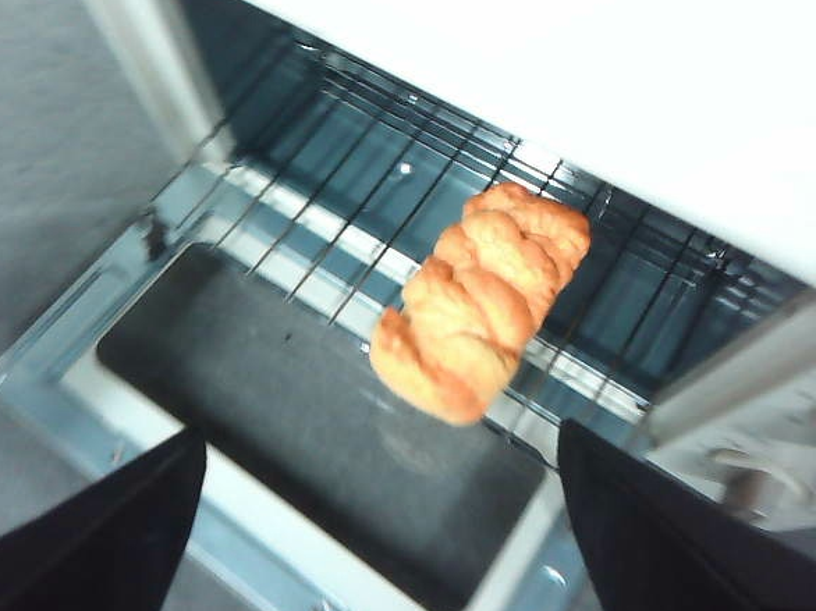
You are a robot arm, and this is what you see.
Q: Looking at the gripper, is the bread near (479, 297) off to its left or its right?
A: I'm going with right.
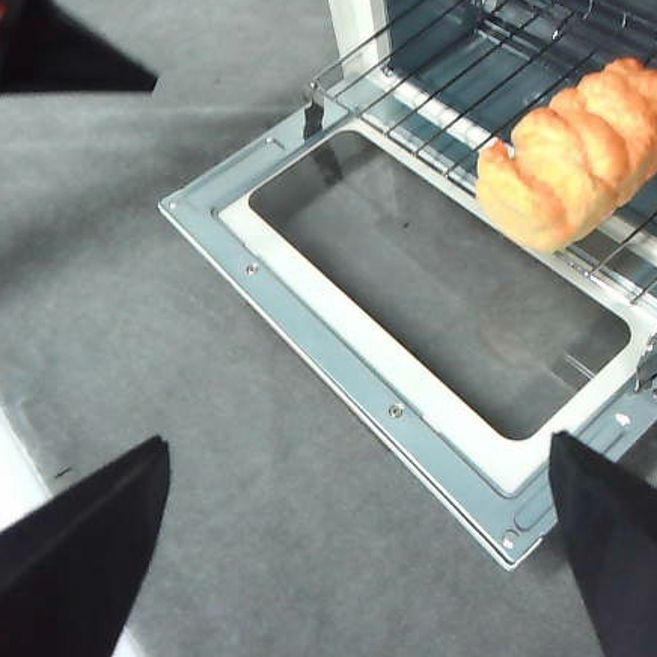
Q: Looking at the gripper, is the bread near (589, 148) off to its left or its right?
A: I'm going with right.
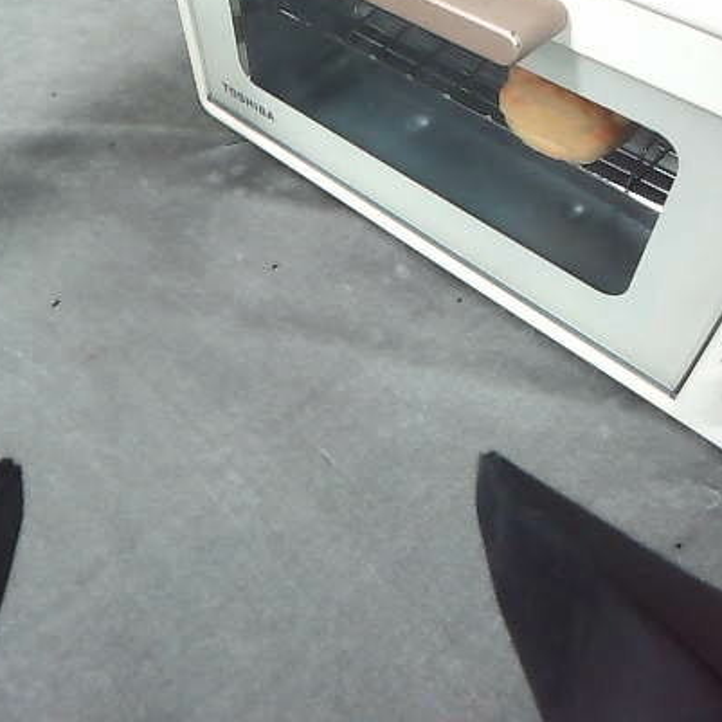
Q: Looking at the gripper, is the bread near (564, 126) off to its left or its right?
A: I'm going with right.
